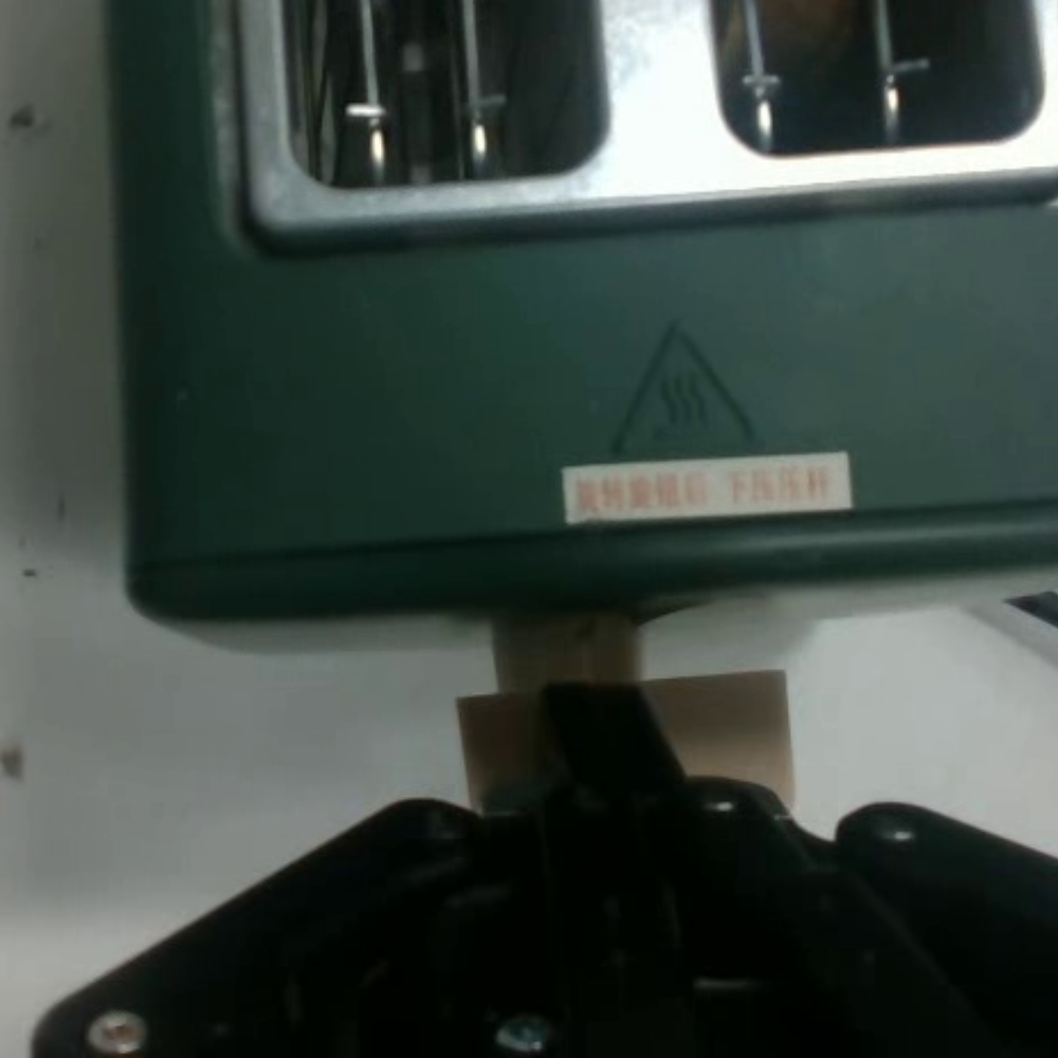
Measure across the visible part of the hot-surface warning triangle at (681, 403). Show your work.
Physical span ≈ 1.5 cm
Edges: (679, 327), (683, 457)
Apparent span = √((683 - 679)² + (457 - 327)²) = 130 px
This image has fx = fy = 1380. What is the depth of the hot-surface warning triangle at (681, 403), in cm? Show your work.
Distance = focal length · physical span / apparent span = 1380 · 1.5 / 130 = 15.9 cm
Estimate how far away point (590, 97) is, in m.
0.161
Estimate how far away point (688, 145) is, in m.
0.159
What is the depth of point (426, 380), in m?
0.157
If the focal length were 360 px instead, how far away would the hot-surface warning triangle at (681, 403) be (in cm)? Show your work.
Distance = focal length · physical span / apparent span = 360 · 1.5 / 130 = 4.2 cm
